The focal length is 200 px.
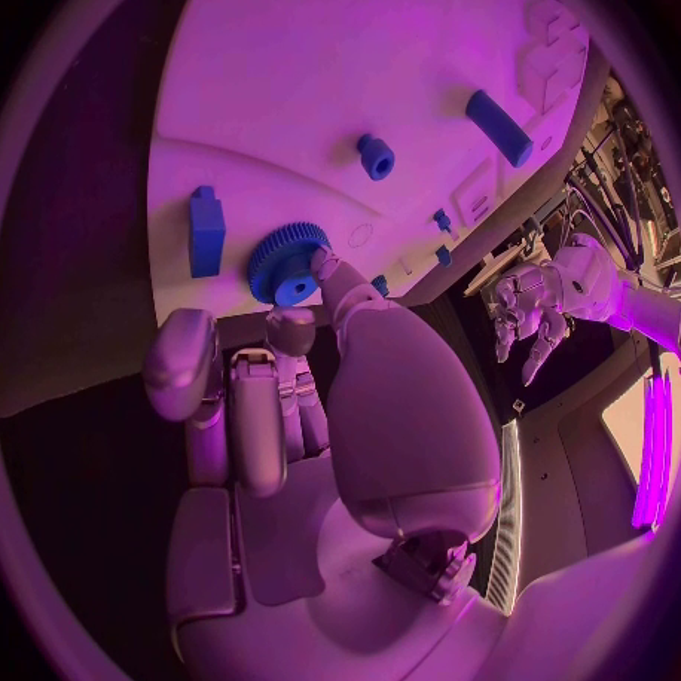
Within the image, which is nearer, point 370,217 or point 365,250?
point 370,217

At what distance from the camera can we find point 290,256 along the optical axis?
114 millimetres

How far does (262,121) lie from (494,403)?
2858 millimetres

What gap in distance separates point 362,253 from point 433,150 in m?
0.10

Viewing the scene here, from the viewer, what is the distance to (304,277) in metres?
0.12

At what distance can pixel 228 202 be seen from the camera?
75 millimetres

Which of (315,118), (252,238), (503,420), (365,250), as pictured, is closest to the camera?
(315,118)

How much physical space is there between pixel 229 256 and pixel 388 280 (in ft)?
0.71

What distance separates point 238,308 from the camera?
0.15 metres

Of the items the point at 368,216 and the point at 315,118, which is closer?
the point at 315,118

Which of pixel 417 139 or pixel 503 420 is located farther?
pixel 503 420

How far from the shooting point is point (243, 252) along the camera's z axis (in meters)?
0.10

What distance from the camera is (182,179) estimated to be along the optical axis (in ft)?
0.18

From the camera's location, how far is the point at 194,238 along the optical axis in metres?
0.05

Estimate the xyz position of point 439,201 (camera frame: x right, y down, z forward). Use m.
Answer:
(0.097, -0.108, 0.164)

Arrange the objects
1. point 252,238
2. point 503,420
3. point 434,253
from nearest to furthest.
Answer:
point 252,238 → point 434,253 → point 503,420

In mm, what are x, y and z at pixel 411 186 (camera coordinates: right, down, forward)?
(47, -82, 114)

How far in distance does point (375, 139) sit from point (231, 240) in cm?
8.1

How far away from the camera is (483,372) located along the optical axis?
2137 mm

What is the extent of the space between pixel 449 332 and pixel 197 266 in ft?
7.27

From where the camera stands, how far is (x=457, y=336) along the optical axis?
81.31 inches

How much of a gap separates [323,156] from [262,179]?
2.9cm

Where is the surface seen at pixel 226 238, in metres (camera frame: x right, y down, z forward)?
(-0.060, -0.043, 0.090)
